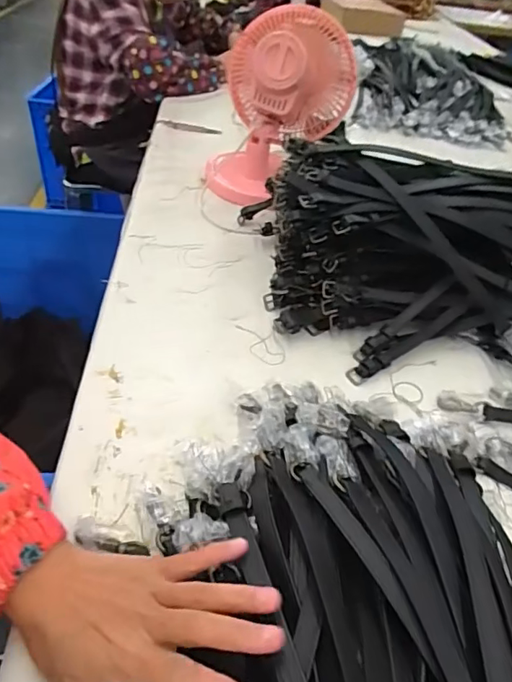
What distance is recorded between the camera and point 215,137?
106.3cm

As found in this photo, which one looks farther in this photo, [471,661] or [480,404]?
[480,404]

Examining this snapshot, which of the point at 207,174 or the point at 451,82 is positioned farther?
the point at 451,82

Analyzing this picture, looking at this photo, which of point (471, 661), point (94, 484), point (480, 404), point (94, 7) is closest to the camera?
point (471, 661)

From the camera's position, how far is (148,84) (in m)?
1.123

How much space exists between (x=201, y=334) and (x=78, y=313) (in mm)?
966

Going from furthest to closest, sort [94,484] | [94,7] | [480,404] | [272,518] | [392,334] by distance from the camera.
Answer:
[94,7] → [392,334] → [480,404] → [94,484] → [272,518]

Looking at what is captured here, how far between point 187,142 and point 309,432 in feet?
2.435

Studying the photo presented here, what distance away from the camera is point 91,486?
0.442 meters

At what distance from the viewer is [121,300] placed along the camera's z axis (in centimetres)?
62.8

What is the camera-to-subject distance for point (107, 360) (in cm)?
55.1

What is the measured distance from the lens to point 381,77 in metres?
1.403

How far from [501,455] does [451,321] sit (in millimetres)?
177

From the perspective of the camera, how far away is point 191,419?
1.678 ft

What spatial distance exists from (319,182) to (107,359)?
0.317 meters

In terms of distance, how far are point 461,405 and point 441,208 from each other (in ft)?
0.774

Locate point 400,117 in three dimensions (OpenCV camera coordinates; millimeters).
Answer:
(333, -515, 1205)

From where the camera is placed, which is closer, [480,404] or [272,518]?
[272,518]

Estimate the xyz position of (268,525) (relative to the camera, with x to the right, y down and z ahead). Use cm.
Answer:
(1.0, 13.9, 39.1)

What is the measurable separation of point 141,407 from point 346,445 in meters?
0.205

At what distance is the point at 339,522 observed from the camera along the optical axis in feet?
1.240

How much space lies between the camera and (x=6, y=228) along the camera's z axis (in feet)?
4.212

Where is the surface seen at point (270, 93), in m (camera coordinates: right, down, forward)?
(0.022, -0.368, 0.779)
